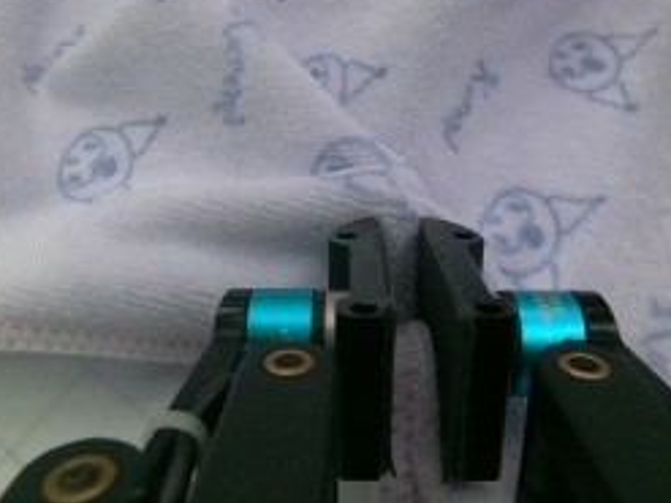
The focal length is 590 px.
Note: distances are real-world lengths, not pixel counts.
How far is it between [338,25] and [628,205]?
81mm

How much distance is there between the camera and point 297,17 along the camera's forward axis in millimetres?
152

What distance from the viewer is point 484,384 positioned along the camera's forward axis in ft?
0.258

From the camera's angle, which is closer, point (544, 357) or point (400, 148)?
point (544, 357)

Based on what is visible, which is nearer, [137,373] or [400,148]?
[137,373]

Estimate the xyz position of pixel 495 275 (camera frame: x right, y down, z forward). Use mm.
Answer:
(30, 4, 109)

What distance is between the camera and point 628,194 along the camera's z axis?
0.119 m

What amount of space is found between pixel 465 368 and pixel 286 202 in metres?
0.044

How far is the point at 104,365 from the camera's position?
0.096m

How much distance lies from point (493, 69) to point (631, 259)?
6.2 centimetres

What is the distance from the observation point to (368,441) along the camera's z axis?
0.267 ft

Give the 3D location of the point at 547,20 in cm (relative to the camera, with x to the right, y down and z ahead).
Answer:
(5.8, -6.3, 15.9)

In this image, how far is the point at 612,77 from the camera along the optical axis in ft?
0.486

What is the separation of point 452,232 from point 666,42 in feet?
0.338

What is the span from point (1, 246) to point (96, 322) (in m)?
0.025

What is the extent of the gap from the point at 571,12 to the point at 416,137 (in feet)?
0.242

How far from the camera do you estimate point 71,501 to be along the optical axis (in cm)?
5.5

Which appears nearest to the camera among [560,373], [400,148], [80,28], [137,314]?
[560,373]

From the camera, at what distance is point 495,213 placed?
0.118 metres

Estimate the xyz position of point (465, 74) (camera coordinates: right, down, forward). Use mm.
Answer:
(31, -42, 141)

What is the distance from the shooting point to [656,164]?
12.4cm

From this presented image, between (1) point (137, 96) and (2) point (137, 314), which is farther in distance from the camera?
(1) point (137, 96)

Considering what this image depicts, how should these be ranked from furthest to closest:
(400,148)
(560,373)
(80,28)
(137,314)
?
(80,28) > (400,148) > (137,314) > (560,373)
